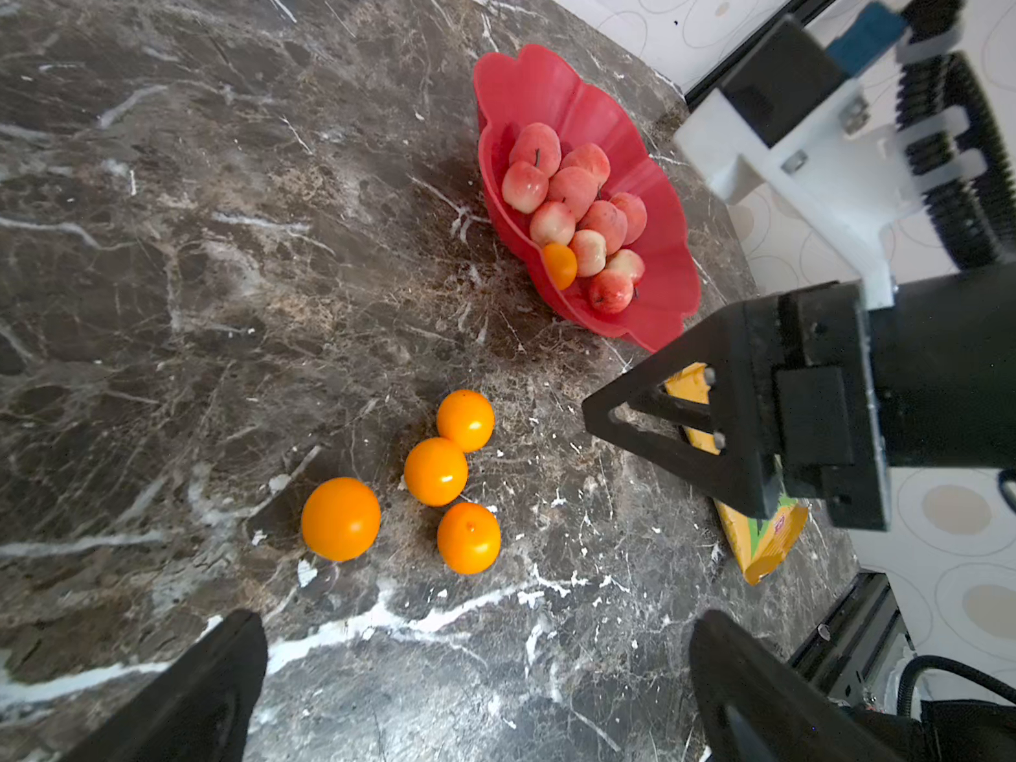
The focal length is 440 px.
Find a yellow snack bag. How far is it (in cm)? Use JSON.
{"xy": [760, 541], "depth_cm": 39.2}
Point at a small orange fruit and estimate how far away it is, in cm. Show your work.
Pixel: (341, 506)
Endpoints: (302, 519), (379, 519)
Size in the image = 379 − 302 = 77 px
Real size ≈ 3.2 cm
Distance from the camera = focal length × real size / size in the image = 440 × 3.2 / 77 = 18.3 cm
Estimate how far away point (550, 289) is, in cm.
29.4
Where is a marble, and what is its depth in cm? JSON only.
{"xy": [190, 277], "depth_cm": 20.3}
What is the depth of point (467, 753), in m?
0.213
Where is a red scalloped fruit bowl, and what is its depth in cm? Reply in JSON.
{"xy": [527, 90], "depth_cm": 35.3}
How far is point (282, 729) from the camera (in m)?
0.174
